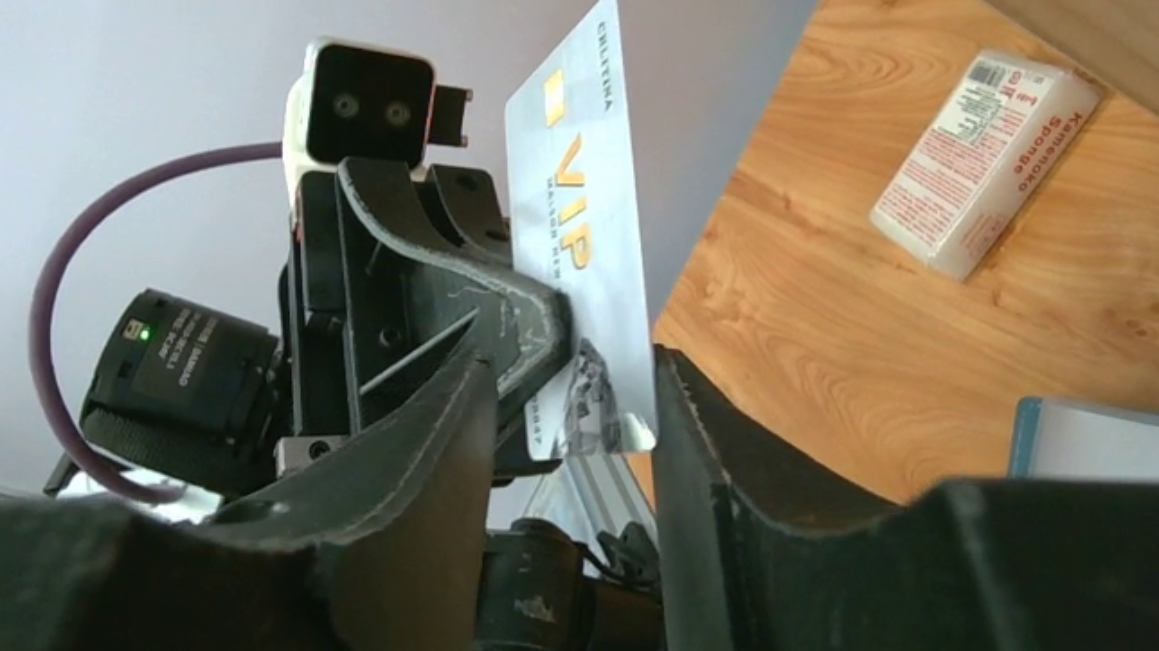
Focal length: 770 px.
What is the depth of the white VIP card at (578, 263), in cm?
15.5
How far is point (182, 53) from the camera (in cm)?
62.3
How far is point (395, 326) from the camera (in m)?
0.220
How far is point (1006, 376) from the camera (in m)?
0.359
